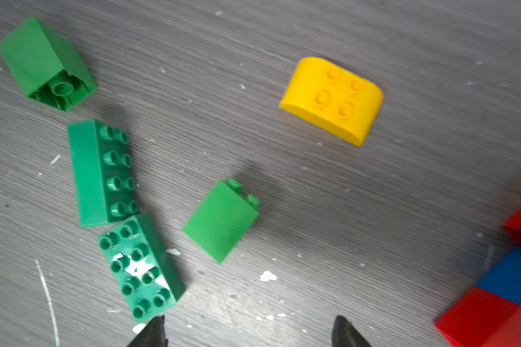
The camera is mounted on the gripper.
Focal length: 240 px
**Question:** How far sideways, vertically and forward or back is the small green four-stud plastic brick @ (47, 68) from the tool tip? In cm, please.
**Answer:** 13.1 cm to the left, 8.7 cm up and 10.2 cm forward to get there.

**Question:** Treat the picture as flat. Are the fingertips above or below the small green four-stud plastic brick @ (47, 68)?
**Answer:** In the picture, the fingertips are below the small green four-stud plastic brick @ (47, 68).

